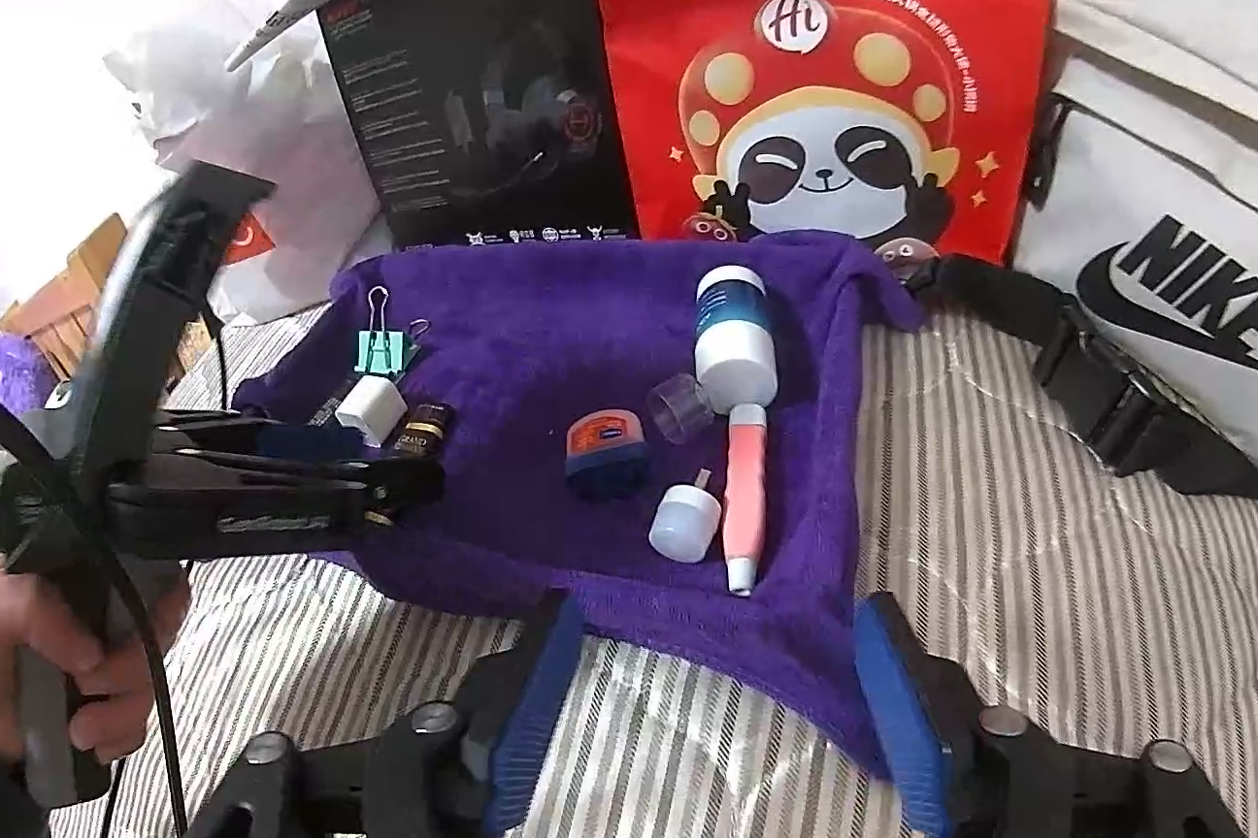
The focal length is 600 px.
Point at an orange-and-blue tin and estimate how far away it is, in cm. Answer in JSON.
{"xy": [608, 451], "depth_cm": 24.2}
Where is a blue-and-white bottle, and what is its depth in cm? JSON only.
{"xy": [734, 339], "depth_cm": 25.7}
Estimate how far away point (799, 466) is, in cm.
25.3
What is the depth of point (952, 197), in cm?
29.3
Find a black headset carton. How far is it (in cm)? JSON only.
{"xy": [484, 102], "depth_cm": 30.8}
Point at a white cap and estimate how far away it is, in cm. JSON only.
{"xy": [685, 524], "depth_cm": 21.8}
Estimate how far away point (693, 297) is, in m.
0.322
